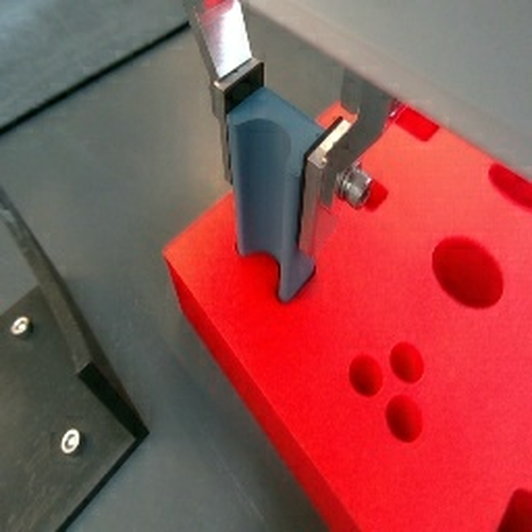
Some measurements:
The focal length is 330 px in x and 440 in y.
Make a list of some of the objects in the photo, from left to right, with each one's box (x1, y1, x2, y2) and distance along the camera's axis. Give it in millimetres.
- black metal bracket: [0, 189, 148, 530], 180 mm
- red block with holes: [164, 112, 532, 532], 139 mm

